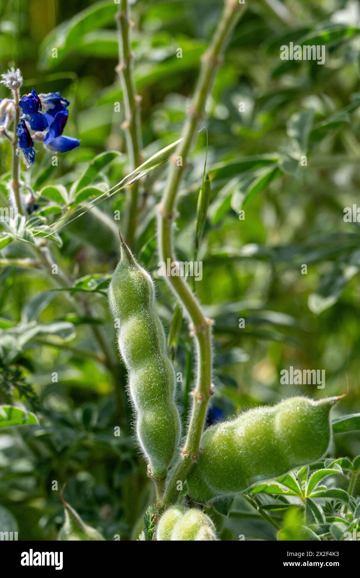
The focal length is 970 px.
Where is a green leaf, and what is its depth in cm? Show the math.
Location: (241, 166)
Edges: (208, 174), (279, 157)
Apparent span = sqrt((279 - 208)^2 + (174 - 157)^2) = 73 px
Real span ≈ 3.4 cm
Depth = focal length * real span / apparent span = 970 * 3.4 / 73 = 45.2 cm
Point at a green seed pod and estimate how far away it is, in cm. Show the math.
Location: (145, 361)
Edges: (121, 239), (166, 473)
Apparent span = sqrt((166 - 121)^2 + (473 - 239)^2) = 238 px
Real span ≈ 8.0 cm
Depth = focal length * real span / apparent span = 970 * 8.0 / 238 = 32.6 cm
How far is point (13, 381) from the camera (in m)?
0.400
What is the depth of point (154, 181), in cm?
44.8
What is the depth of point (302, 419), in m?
0.299
